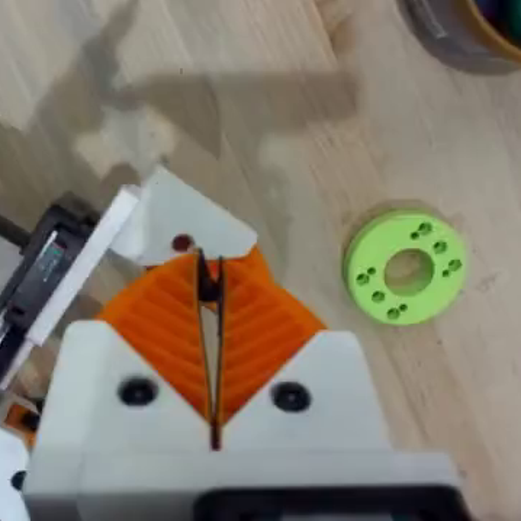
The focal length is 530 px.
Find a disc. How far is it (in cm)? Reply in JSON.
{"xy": [404, 267], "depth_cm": 40.8}
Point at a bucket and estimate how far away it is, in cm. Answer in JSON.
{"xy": [520, 32], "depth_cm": 31.6}
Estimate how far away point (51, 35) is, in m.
0.362
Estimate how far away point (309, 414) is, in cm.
11.1
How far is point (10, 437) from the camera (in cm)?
23.3
